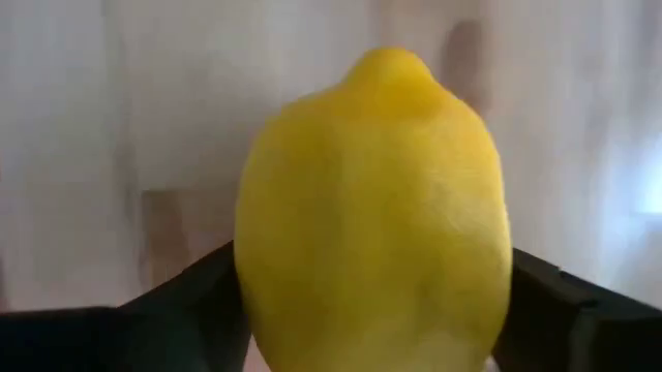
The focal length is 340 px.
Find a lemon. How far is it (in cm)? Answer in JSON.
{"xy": [373, 208], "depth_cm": 6.4}
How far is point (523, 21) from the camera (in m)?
0.122
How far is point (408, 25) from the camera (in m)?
0.117
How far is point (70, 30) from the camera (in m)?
0.105
